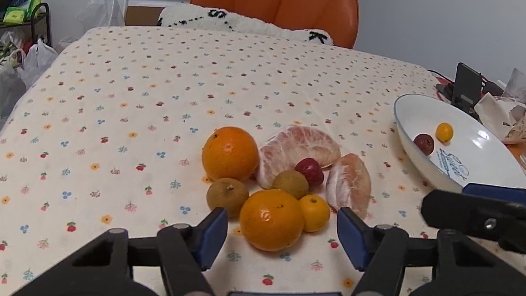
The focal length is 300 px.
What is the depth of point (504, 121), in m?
0.407
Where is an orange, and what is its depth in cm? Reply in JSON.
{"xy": [272, 219], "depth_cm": 16.7}
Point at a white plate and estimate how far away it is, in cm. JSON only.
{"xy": [474, 156], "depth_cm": 34.3}
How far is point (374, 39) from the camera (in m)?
1.564
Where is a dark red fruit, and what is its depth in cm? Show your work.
Pixel: (307, 167)
Edge pixels: (301, 160), (321, 183)
Size in pixels = √((321 - 301)² + (183 - 160)²) = 30 px
Physical size ≈ 2.4 cm
Depth = focal length · physical size / size in pixels = 300 · 2.4 / 30 = 24.0 cm
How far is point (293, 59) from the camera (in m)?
0.448
